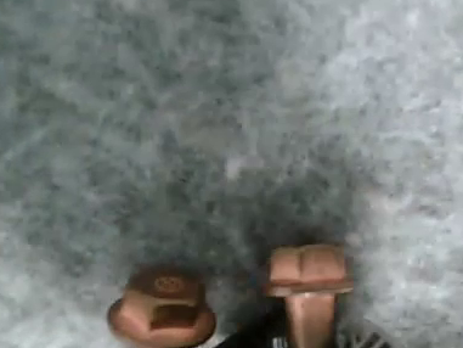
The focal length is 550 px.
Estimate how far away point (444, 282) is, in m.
0.119
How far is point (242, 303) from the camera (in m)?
0.115
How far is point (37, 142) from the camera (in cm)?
10.1
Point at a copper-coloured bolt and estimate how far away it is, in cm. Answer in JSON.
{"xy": [162, 314], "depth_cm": 10.1}
